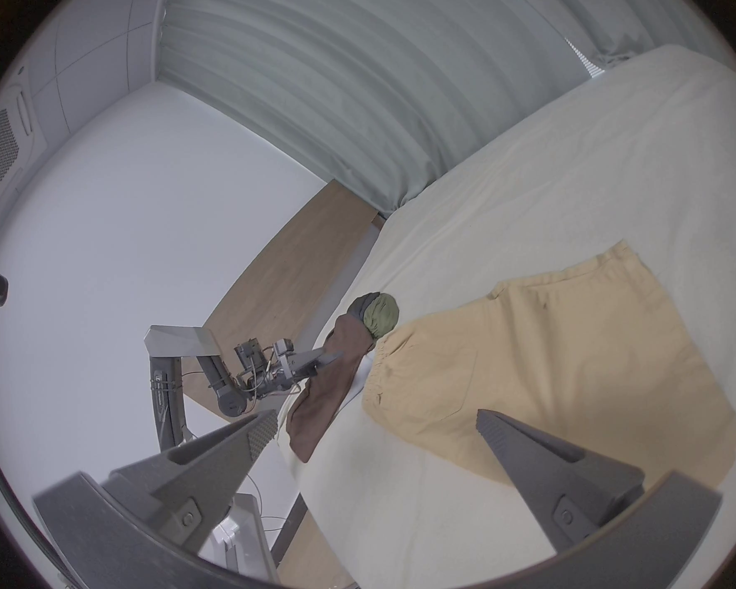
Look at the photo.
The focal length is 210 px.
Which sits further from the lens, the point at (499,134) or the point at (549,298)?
The point at (499,134)
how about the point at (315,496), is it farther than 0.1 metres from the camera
Yes
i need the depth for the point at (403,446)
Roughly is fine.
0.28 metres
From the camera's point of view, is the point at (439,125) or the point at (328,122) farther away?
The point at (328,122)
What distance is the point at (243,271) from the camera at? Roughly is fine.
1.00 metres
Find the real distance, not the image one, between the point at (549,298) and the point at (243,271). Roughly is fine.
1.16 metres
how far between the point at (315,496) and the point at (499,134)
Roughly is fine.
1.48 metres
